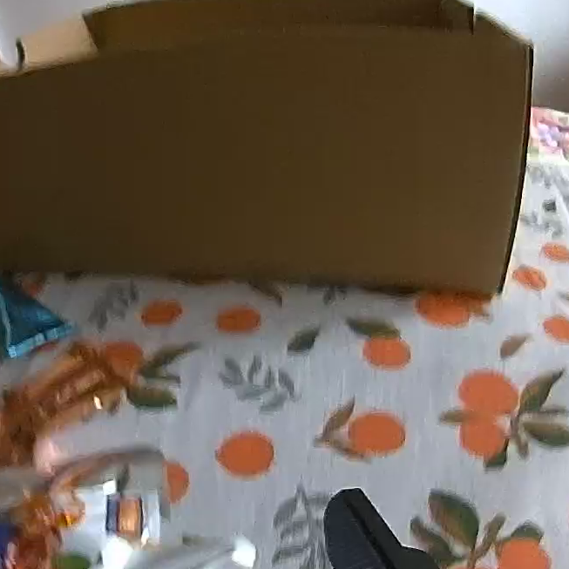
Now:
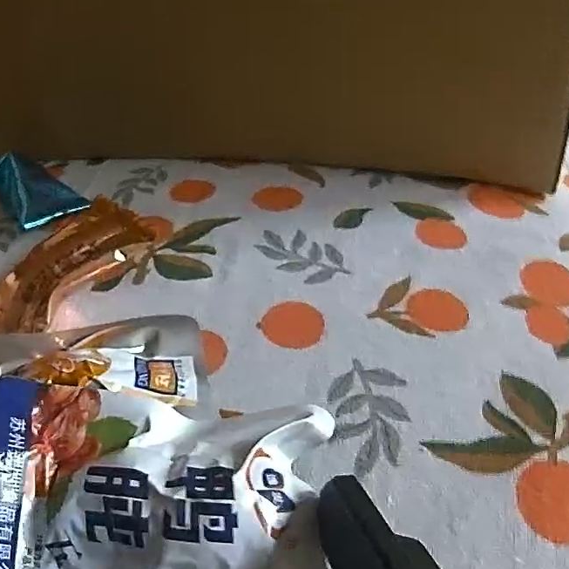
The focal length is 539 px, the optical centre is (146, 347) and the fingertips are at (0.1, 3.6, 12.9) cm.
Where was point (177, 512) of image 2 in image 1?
out of view
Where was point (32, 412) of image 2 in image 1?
[7, 548]
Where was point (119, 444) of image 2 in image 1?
out of view
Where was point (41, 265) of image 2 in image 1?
[27, 408]
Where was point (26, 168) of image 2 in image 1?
[9, 294]
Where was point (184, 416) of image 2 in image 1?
[133, 549]
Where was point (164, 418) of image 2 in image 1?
[114, 551]
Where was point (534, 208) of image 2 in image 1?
[480, 312]
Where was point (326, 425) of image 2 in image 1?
[248, 558]
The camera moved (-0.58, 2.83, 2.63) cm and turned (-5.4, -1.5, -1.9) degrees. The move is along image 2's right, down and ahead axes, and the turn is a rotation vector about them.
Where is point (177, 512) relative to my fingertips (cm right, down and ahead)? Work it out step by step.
Same point in image 1: out of view, so can't triangulate
Depth: about 10.6 cm
Right of the camera: about 0.6 cm
Down from the camera: about 3.4 cm
Offset = (right, down, depth) - fingertips = (0.6, 3.4, 10.6) - (0.1, 3.6, 12.9) = (0.5, -0.2, -2.3) cm
If I closed now, would that point be between the fingertips? yes
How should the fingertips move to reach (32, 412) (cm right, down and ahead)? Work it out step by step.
Same point in image 1: (7, 548)
Lens distortion: too large to triangulate
Depth: about 13.1 cm
Right of the camera = (x - centre x) * depth / focal length = (32 - 146) * 13.1 / 539 = -2.8 cm
Down from the camera = (y - centre y) * depth / focal length = (412 - 347) * 13.1 / 539 = 1.6 cm
Offset = (right, down, depth) - fingertips = (-2.8, 1.6, 13.1) - (0.1, 3.6, 12.9) = (-2.9, -2.0, 0.2) cm
If I closed now, would that point be between the fingertips? no
